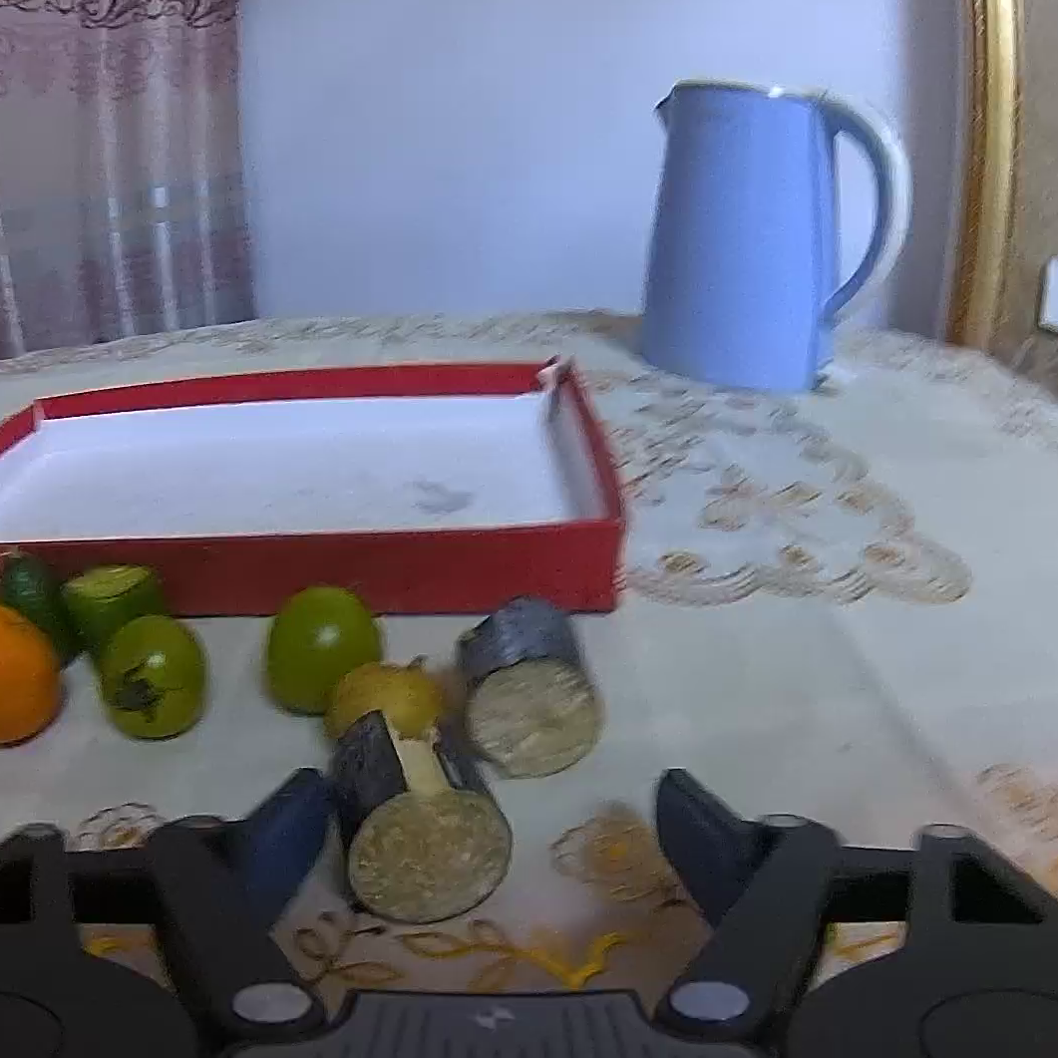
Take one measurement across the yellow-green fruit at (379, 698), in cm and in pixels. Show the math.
Actual span ≈ 2.9 cm
Edge pixels: (331, 699), (442, 697)
Span in pixels = √((442 − 331)² + (699 − 697)²) = 111 px
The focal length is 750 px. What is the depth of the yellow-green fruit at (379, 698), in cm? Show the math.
Distance from the camera = focal length × actual span / span in pixels = 750 × 2.9 / 111 = 19.6 cm
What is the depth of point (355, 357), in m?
0.55
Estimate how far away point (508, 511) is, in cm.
32.1
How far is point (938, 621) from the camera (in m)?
0.26
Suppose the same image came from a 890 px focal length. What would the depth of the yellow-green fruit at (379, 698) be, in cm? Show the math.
Distance from the camera = focal length × actual span / span in pixels = 890 × 2.9 / 111 = 23.3 cm
